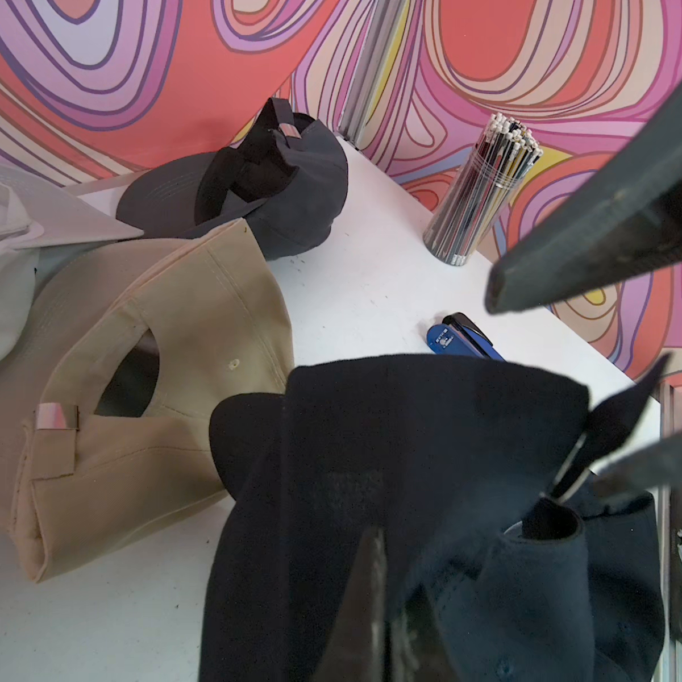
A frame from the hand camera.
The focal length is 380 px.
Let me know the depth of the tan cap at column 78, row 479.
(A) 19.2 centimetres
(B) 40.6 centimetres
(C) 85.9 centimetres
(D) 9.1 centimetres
(A)
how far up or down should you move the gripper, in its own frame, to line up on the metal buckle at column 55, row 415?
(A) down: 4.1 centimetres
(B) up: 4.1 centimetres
(A)
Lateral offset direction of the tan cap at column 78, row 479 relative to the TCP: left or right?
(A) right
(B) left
(B)
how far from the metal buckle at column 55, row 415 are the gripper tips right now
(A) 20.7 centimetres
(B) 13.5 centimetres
(A)
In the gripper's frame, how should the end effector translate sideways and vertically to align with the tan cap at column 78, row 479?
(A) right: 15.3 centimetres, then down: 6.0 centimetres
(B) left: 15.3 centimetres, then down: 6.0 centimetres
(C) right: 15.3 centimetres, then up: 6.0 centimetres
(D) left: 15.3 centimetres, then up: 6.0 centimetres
(B)
